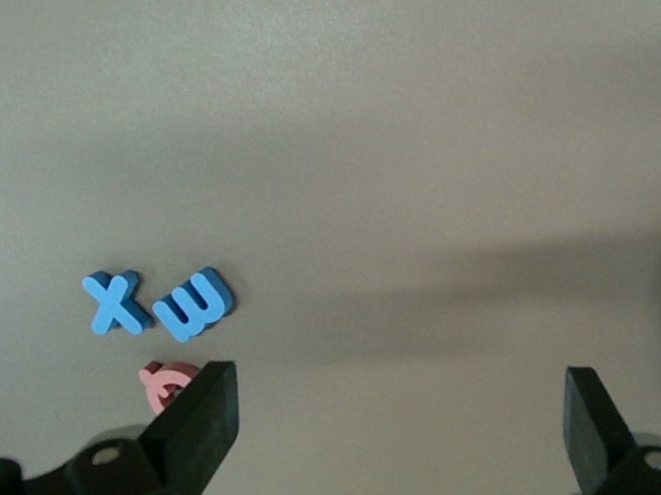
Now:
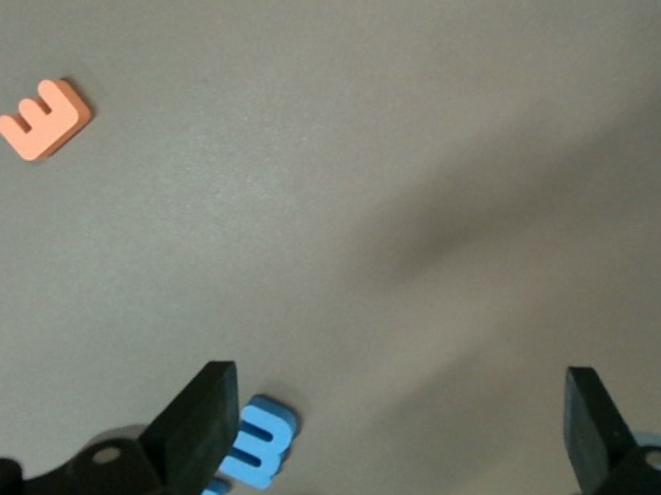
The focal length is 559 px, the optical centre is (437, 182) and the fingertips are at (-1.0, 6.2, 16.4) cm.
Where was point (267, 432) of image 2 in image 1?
[204, 301]
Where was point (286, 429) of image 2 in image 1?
[221, 306]
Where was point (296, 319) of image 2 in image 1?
[273, 226]
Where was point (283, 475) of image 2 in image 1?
[202, 339]
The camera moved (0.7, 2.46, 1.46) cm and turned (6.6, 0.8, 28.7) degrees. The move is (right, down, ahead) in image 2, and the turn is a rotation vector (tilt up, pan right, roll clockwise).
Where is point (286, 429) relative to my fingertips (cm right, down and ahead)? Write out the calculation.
Match in image 1: (221, 306)
Lens distortion: small
Without the rotation = (221, 306) rotated by (-6.6, -0.8, -28.7) degrees = (309, 470)
Parallax in y = 470 - 429 = 41 px
Pixels from centre = 470 - 182 = 288 px
Depth = (focal length * move down - pixels from centre * move ahead) / parallax = (559 * 2.46 - 288 * 1.46) / 41 = (1375.14 - 420.48) / 41 = 954.66 / 41 = 23.3 cm
Right of the camera ≈ -6.4 cm
Down from the camera ≈ 10.5 cm
Offset = (right, down, depth) - fingertips = (-6.4, 10.5, 23.3) - (-1.0, 6.2, 16.4) = (-5.4, 4.3, 6.9) cm
Between the fingers? no
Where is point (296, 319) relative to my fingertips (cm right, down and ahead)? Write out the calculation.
Match in image 1: (273, 226)
Lens distortion: small
Without the rotation = (273, 226) rotated by (-6.6, -0.8, -28.7) degrees = (319, 367)
Parallax in y = 367 - 319 = 48 px
Pixels from centre = 367 - 182 = 185 px
Depth = (focal length * move down - pixels from centre * move ahead) / parallax = (559 * 2.46 - 185 * 1.46) / 48 = (1375.14 - 270.1) / 48 = 1105.04 / 48 = 23.0 cm
Right of the camera = (x - centre x) * depth / focal length = (296 - 437) * 23.0 / 559 = -5.8 cm
Down from the camera = (y - centre y) * depth / focal length = (319 - 182) * 23.0 / 559 = 5.6 cm
Offset = (right, down, depth) - fingertips = (-5.8, 5.6, 23.0) - (-1.0, 6.2, 16.4) = (-4.8, -0.6, 6.6) cm
Between the fingers? no
